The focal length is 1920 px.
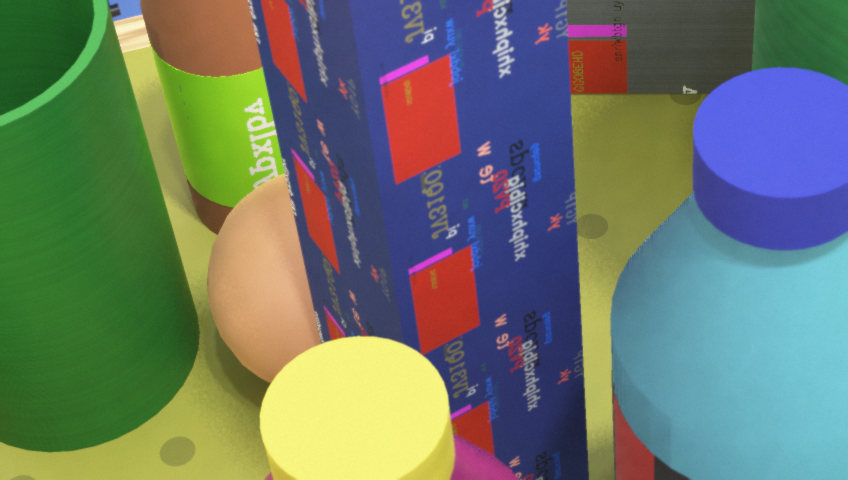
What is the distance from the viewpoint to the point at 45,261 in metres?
0.436

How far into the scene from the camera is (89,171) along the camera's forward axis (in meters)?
0.428

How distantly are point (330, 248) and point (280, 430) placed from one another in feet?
0.318

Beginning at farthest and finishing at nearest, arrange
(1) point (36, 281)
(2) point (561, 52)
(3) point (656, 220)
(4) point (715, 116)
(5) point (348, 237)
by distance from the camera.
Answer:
(3) point (656, 220)
(1) point (36, 281)
(5) point (348, 237)
(2) point (561, 52)
(4) point (715, 116)

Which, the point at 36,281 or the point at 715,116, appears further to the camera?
the point at 36,281

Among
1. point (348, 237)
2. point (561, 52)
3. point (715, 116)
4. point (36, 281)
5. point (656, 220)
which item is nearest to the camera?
point (715, 116)

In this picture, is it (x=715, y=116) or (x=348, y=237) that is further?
(x=348, y=237)

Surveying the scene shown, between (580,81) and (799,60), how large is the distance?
17.4cm

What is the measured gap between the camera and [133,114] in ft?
1.456

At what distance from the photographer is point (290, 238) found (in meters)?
0.454

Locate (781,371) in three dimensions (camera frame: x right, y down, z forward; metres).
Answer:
(0.061, 0.023, 0.330)

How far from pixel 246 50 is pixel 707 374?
18.2cm

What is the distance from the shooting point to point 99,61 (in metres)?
0.419

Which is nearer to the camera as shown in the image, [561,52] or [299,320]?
[561,52]

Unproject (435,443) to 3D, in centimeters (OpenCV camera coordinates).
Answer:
(0.2, 3.2, 29.9)

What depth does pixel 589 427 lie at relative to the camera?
0.478m

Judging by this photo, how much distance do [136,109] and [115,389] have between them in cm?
7.3

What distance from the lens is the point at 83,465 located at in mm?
484

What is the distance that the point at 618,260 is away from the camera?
0.512 meters

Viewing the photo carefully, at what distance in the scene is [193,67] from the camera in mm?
479

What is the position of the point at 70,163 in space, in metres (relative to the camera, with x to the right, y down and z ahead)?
(-0.078, -0.017, 0.422)

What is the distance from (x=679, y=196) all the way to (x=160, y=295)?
0.147 metres

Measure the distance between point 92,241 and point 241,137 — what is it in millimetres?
68
